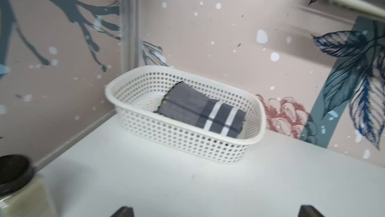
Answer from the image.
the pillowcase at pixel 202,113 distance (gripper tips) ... 351 mm
